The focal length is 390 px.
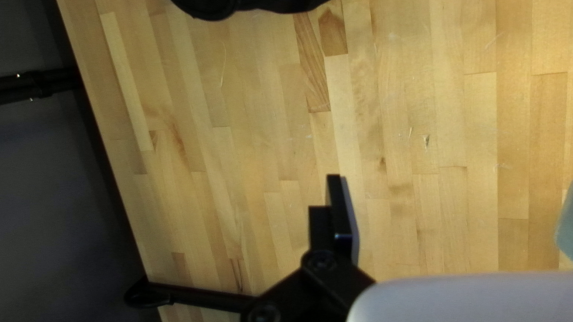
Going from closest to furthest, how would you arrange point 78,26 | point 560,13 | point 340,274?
1. point 340,274
2. point 560,13
3. point 78,26

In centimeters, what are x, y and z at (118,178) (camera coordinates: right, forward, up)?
(-28.4, 65.0, -3.0)

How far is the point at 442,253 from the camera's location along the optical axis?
44.3 cm

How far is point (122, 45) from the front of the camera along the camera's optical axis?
1.787 feet

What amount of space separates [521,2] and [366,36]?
0.140 metres

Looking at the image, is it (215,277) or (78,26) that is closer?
(78,26)

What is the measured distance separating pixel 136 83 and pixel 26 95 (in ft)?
0.679

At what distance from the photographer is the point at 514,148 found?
37.3 centimetres

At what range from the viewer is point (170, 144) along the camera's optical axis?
1.880 ft

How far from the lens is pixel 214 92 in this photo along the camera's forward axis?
50.5 cm

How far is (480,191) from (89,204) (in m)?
0.696

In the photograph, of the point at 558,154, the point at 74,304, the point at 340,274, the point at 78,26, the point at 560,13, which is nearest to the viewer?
the point at 340,274

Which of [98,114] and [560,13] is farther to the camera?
[98,114]

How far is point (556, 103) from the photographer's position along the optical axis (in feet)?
1.135

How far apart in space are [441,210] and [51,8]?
2.430 feet

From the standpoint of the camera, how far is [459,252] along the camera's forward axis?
434mm

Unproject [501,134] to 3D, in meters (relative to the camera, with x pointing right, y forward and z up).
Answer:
(0.214, 0.374, 0.026)

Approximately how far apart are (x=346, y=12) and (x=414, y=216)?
0.795 ft

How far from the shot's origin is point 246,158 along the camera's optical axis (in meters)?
0.521

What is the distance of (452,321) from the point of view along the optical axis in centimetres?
6.7

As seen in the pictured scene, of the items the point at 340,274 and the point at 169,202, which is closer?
the point at 340,274

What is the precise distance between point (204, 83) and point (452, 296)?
1.559 feet

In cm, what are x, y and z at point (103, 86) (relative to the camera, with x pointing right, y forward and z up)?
(-28.1, 58.9, 11.4)
